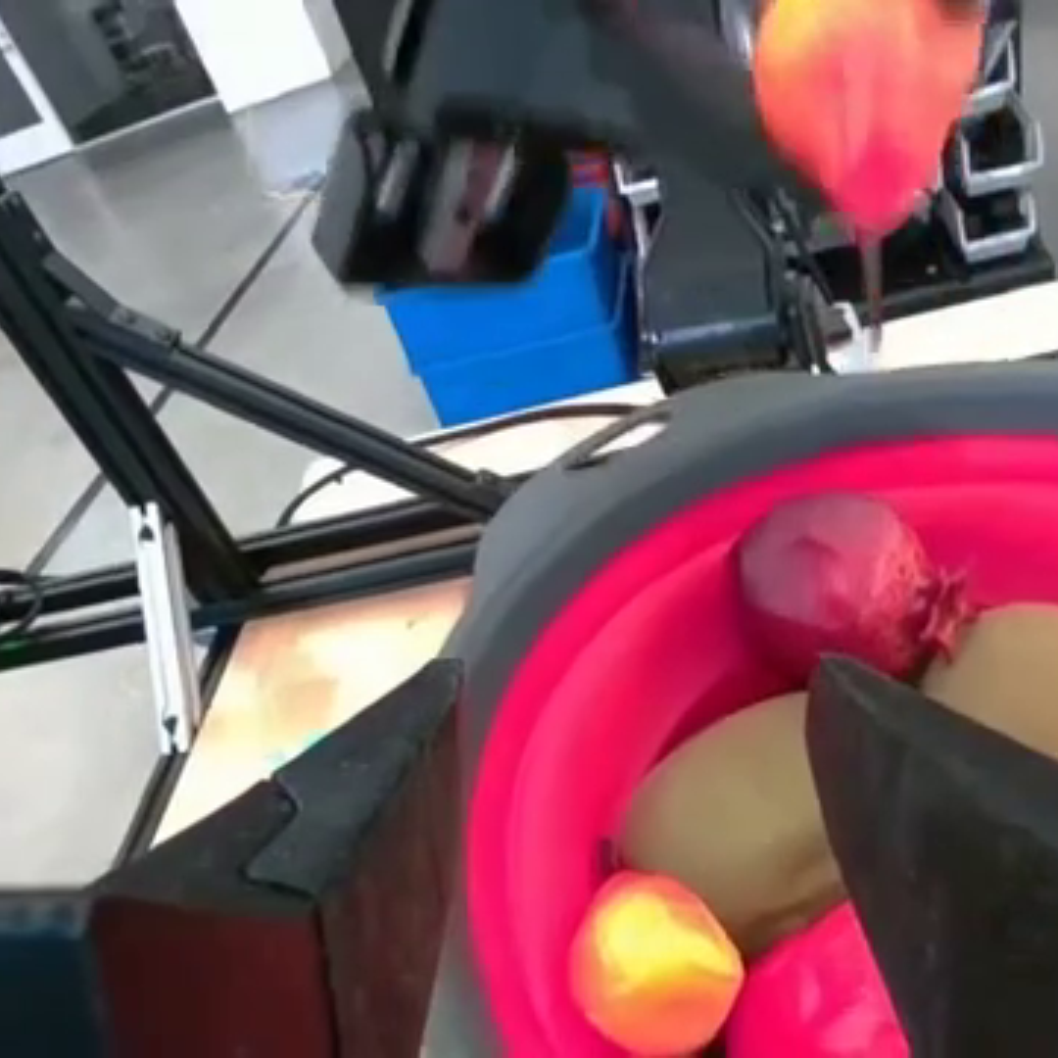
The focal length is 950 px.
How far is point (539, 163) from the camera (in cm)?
20.3
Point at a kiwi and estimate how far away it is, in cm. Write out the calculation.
Position in the image: (724, 824)
Opposite edges: (702, 730), (749, 955)
Apparent size = sqrt((749 - 702)^2 + (955 - 730)^2) = 230 px
Actual size: about 4.5 cm
Distance from the camera = focal length * actual size / apparent size = 950 * 4.5 / 230 = 18.6 cm
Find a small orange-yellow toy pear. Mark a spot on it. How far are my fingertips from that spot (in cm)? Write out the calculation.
Where the fingertips would meet: pixel (633, 697), depth: about 10.9 cm
Small orange-yellow toy pear: pixel (862, 60), depth: about 12.0 cm
Forward = object depth - fingertip depth = 12.0 - 10.9 = 1.1 cm
Right of the fingertips: about 3.0 cm
Down from the fingertips: about -7.9 cm
Distance = sqrt(forward^2 + right^2 + down^2) = sqrt(1.1^2 + 3.0^2 + (-7.9)^2) = 8.5 cm
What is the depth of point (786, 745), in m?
0.196
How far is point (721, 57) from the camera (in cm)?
13.9
